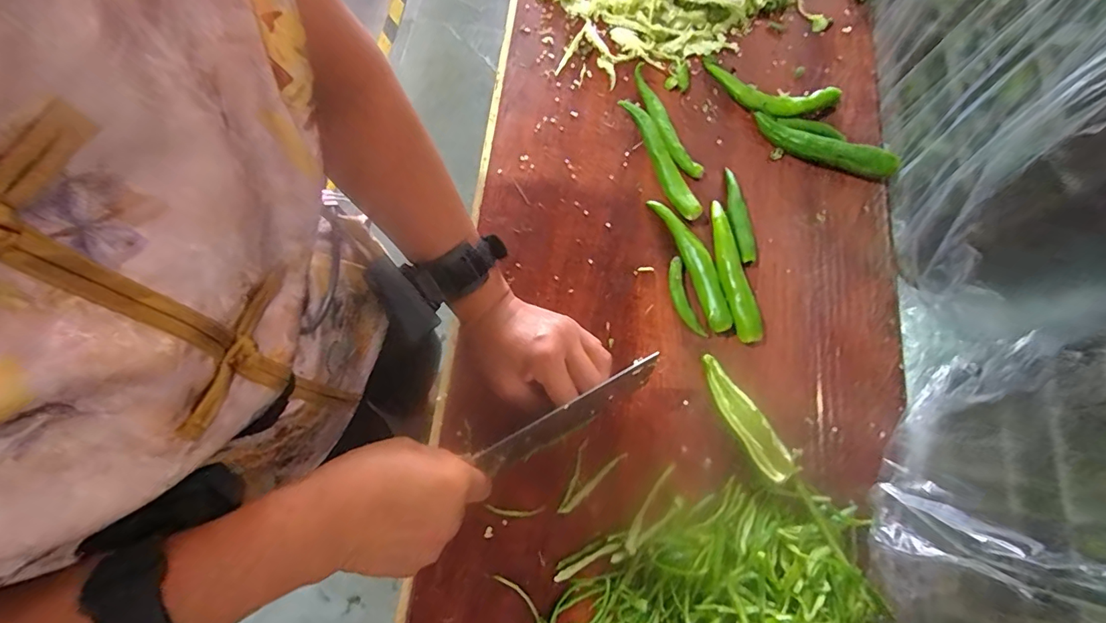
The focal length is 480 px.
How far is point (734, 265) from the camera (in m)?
0.431
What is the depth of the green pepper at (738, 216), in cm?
45.4
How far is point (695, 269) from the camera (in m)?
0.434
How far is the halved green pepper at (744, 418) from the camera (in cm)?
40.3
